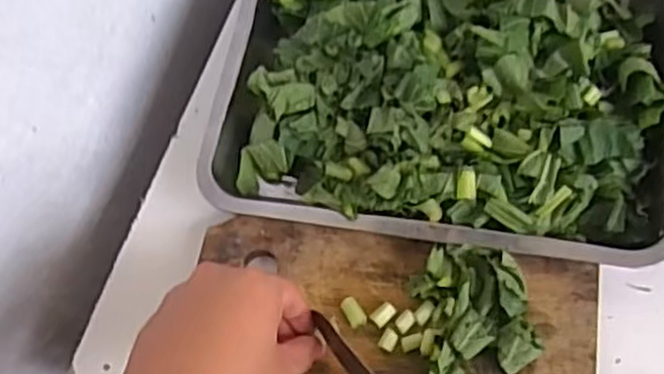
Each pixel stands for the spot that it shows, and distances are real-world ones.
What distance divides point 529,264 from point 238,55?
0.272m

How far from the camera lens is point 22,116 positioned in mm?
503

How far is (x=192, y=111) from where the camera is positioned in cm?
61.1

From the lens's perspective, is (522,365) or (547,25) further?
(547,25)

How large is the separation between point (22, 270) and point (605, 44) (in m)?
0.460

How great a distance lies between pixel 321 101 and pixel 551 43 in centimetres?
17.6

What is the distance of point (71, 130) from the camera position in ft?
1.835

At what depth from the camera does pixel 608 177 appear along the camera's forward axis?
1.701ft

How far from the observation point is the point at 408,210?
1.690 feet

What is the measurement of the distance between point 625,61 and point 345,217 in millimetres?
236

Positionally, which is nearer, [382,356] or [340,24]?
[382,356]

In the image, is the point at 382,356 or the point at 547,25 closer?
the point at 382,356

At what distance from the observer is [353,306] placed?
0.505 meters

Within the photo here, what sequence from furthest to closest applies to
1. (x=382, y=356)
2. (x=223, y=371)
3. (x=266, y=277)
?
(x=382, y=356), (x=266, y=277), (x=223, y=371)

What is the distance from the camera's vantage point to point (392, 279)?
51.3 centimetres

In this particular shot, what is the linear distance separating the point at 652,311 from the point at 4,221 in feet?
1.457

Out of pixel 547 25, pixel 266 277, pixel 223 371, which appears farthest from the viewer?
pixel 547 25

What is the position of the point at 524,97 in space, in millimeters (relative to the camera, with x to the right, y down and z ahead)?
(141, -65, 530)

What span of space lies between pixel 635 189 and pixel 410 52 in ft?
0.628

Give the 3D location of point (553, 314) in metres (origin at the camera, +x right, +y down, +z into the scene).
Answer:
(0.151, 0.087, 0.487)

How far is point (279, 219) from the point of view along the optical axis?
536 millimetres

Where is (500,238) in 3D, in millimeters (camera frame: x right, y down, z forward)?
(118, 36, 502)

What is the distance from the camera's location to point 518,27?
0.535 metres
